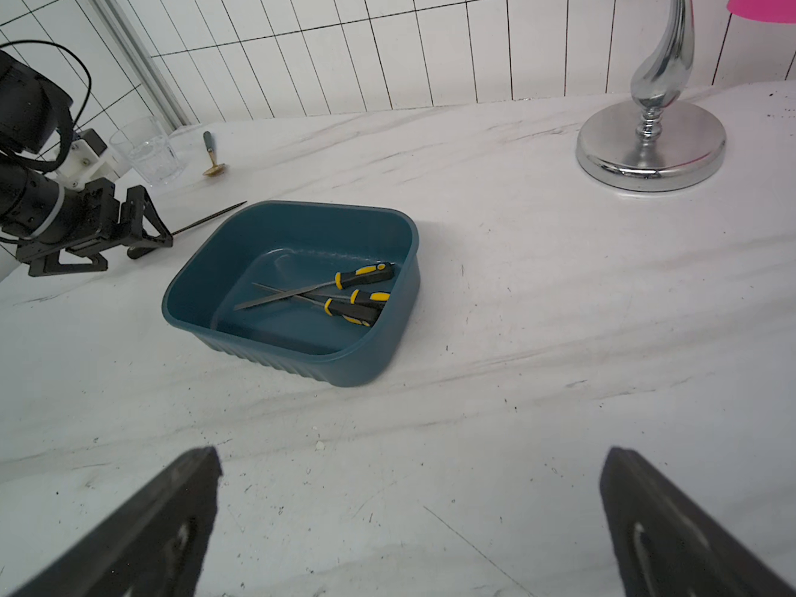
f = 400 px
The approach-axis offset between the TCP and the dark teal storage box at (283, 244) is 15 in.
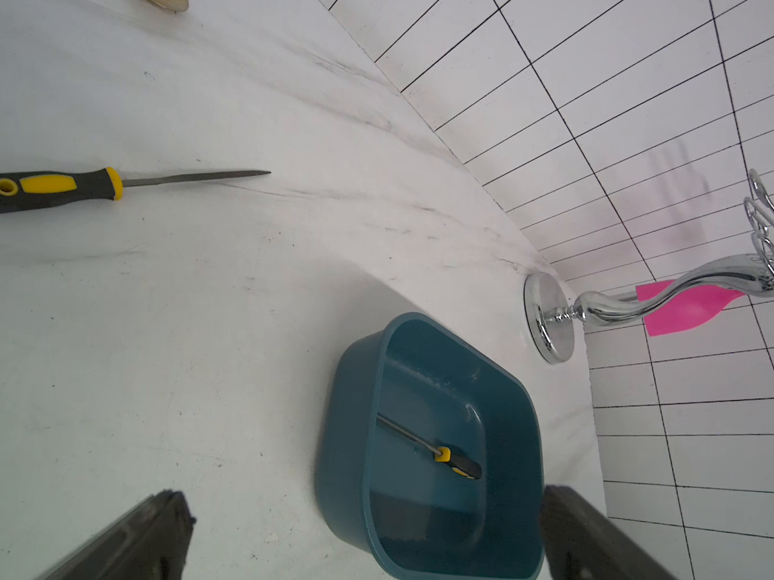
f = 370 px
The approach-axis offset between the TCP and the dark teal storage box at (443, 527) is 6 in.
